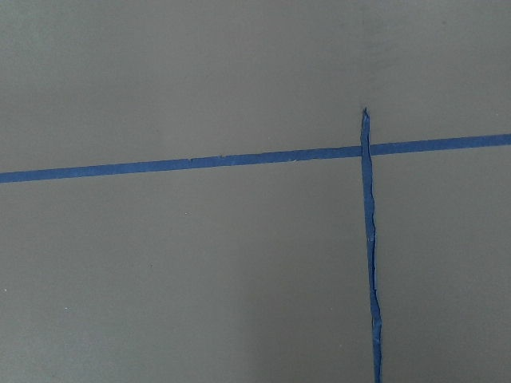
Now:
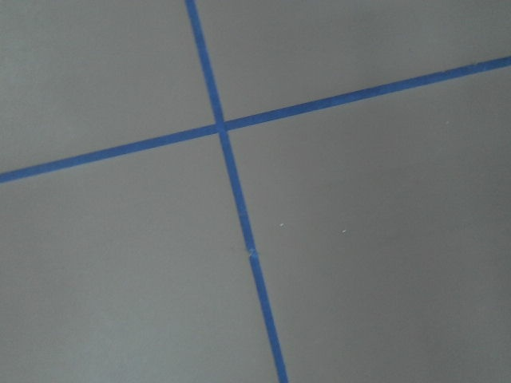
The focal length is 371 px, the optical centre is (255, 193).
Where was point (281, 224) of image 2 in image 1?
[6, 289]
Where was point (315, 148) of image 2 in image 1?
[48, 217]
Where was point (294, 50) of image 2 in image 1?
[39, 114]
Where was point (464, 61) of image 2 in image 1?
[212, 152]
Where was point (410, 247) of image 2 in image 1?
[133, 337]
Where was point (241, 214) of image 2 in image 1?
out of view
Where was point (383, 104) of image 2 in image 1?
[122, 184]
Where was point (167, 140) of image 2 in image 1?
out of view
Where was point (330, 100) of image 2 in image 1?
[68, 171]
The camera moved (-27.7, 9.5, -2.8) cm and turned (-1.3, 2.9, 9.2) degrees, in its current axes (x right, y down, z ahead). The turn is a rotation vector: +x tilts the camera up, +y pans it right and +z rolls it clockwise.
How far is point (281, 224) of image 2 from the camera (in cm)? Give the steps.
In image 1: (6, 289)
Lens distortion: small
Corrected for the turn = (6, 289) rotated by (1.3, -2.9, -9.2) degrees = (-2, 324)
Parallax in x = -2 - 281 = -283 px
Pixels from centre = -2 - 255 = -257 px
Depth = (focal length × move right - pixels from centre × move ahead) / parallax = (371 × (-27.7) - (-257) × (-2.8)) / (-283) = (-10276.7 - 719.6) / (-283) = -10996.3 / (-283) = 38.9 cm
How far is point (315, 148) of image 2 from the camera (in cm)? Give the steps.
In image 1: (48, 217)
Lens distortion: small
Corrected for the turn = (48, 217) rotated by (1.3, -2.9, -9.2) degrees = (29, 244)
Parallax in x = 29 - 315 = -286 px
Pixels from centre = 29 - 255 = -226 px
Depth = (focal length × move right - pixels from centre × move ahead) / parallax = (371 × (-27.7) - (-226) × (-2.8)) / (-286) = (-10276.7 - 632.8) / (-286) = -10909.5 / (-286) = 38.1 cm
